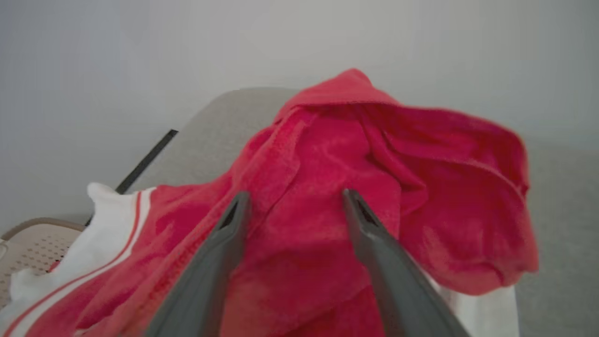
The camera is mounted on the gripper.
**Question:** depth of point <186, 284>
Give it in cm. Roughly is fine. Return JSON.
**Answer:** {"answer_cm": 6}

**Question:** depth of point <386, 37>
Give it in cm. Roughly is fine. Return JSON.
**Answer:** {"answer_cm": 32}

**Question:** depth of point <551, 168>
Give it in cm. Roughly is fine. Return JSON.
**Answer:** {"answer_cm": 20}

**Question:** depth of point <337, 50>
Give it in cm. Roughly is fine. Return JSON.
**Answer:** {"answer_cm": 35}

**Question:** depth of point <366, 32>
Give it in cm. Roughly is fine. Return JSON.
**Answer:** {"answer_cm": 32}

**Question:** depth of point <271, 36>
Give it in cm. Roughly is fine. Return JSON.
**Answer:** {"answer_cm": 35}

